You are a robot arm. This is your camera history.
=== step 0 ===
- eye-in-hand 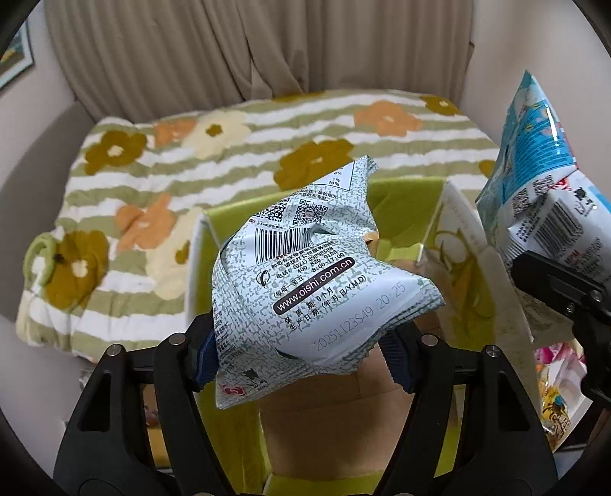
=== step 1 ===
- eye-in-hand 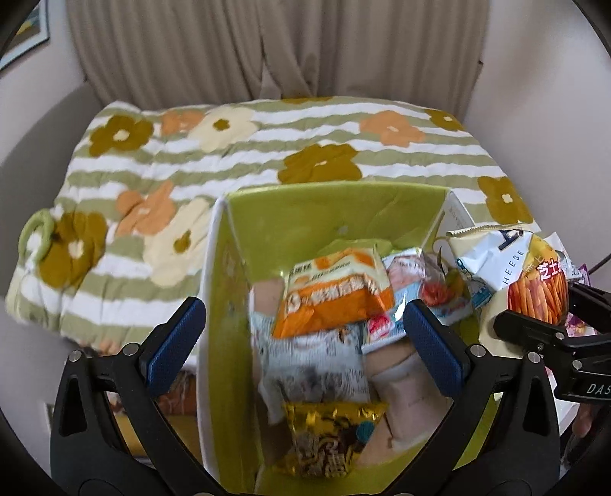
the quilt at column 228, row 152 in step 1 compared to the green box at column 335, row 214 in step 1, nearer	The green box
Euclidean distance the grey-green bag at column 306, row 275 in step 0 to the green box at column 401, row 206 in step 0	20.4 centimeters
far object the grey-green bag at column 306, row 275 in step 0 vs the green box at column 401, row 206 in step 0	The green box
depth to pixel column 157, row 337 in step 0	43.5 centimeters
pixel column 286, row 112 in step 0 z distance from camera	93.1 centimeters
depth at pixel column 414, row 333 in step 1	9.9 centimeters
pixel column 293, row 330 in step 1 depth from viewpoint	20.3 centimeters
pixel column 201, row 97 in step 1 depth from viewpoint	98.2 centimeters
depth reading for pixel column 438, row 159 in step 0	74.0 centimeters
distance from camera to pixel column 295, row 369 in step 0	7.8 centimeters
